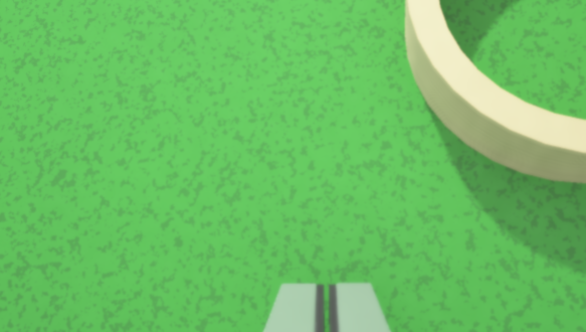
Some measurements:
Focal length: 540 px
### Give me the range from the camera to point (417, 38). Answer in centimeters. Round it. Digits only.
13

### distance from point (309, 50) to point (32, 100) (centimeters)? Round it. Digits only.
9

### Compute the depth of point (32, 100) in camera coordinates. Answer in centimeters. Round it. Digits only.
17

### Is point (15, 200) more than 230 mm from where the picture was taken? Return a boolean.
False

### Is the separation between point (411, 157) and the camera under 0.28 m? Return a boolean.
True

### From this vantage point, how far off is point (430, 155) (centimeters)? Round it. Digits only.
15

